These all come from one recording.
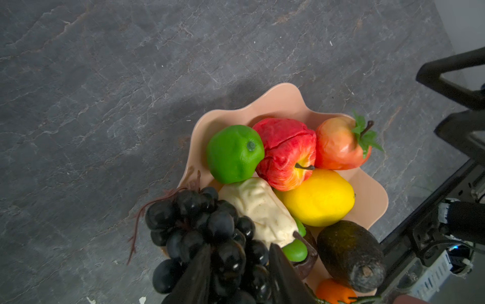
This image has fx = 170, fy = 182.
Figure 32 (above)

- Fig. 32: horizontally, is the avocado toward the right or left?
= right
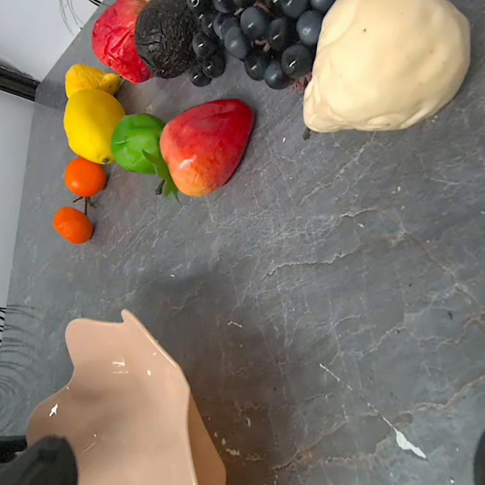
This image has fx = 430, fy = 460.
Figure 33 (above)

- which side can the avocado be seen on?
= left
